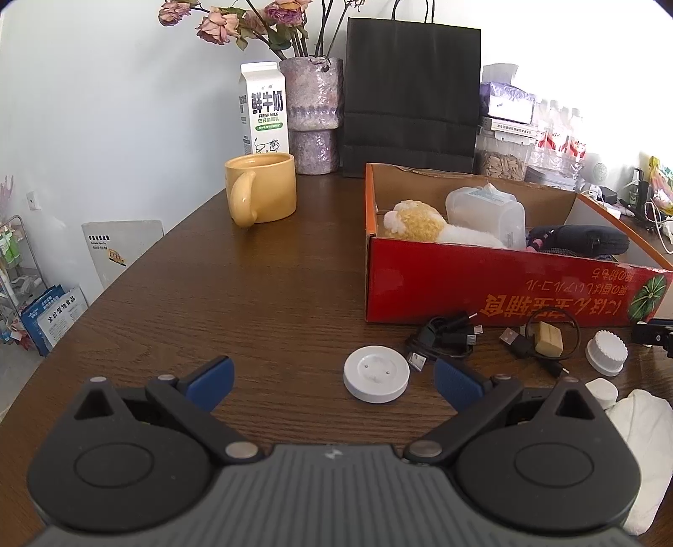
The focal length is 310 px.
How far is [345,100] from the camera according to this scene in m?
0.517

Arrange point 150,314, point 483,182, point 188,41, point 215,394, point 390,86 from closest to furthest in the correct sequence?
point 215,394 → point 150,314 → point 483,182 → point 390,86 → point 188,41

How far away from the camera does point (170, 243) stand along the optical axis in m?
0.356

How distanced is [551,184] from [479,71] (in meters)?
0.263

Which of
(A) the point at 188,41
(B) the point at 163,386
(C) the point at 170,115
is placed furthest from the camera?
(C) the point at 170,115

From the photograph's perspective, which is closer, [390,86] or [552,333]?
[552,333]

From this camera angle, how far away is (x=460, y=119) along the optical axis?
494 millimetres

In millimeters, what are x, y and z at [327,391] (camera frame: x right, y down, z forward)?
(-5, 68, 184)

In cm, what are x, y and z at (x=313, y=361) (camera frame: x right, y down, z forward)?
(-1.4, 5.4, 20.5)

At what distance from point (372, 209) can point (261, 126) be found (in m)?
0.381

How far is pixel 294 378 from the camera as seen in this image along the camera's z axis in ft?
0.632

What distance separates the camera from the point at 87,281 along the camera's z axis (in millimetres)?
1037

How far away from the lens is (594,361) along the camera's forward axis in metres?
0.178

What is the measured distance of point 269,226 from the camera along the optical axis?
0.389m

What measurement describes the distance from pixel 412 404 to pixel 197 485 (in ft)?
0.499

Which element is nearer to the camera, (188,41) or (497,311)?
(497,311)

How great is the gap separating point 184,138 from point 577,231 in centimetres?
83.8

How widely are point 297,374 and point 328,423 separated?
0.042m

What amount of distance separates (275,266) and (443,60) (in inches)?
19.04

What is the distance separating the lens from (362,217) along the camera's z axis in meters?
0.410

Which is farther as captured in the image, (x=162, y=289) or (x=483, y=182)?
(x=483, y=182)

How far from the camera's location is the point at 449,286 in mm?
205

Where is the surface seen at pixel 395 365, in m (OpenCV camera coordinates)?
(0.037, 0.052, 0.188)
